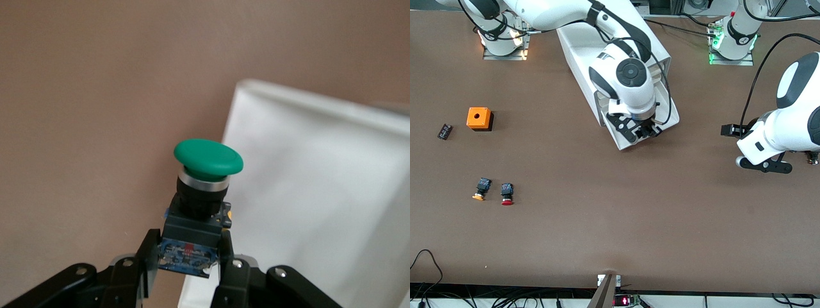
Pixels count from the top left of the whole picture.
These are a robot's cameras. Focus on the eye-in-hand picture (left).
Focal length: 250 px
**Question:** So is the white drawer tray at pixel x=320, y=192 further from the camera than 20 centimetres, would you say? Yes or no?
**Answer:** Yes.

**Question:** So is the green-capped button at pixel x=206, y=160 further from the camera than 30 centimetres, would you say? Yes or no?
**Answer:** No.

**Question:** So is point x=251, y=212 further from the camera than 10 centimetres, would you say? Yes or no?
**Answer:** Yes.

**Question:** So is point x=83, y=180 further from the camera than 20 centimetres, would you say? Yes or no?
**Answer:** Yes.

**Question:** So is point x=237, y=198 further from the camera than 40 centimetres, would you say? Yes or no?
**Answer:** No.

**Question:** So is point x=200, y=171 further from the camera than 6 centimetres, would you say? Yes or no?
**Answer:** Yes.

